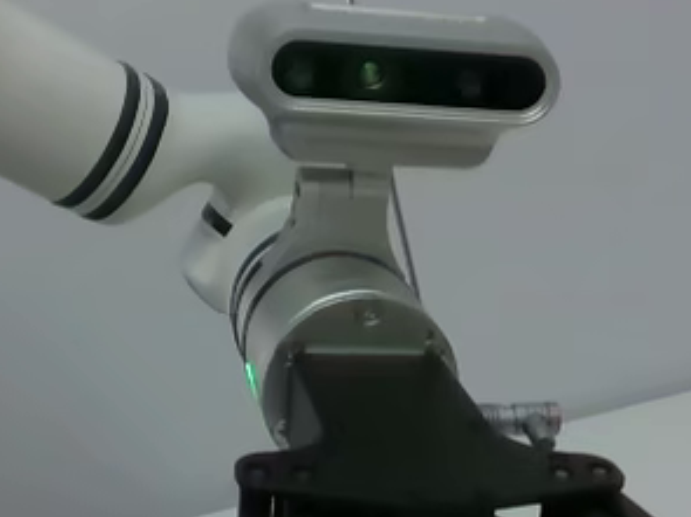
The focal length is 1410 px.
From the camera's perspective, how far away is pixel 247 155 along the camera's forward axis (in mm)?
568

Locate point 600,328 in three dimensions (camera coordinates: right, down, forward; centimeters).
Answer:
(15.8, 4.4, 87.5)

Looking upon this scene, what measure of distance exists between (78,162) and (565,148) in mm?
415

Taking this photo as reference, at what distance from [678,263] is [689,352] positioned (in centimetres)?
5.6

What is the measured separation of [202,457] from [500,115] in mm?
470

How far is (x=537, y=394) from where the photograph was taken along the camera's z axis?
874mm

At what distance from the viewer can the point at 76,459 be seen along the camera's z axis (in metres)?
0.842

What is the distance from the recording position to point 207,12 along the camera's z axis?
0.828 metres

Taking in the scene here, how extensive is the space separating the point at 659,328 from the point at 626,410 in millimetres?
62

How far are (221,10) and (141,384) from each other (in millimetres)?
226

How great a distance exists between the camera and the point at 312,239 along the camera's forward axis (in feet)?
1.535

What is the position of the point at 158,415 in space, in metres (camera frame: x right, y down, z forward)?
(-0.112, 0.094, 0.846)

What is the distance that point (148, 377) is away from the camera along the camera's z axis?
84.3 cm

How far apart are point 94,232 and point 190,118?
296mm

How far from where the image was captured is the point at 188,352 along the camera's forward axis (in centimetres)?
84.4

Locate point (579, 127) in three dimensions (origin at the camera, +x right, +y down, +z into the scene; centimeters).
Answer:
(14.3, -8.0, 86.3)

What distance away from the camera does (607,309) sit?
0.875 meters

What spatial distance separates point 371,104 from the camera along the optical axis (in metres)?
0.420
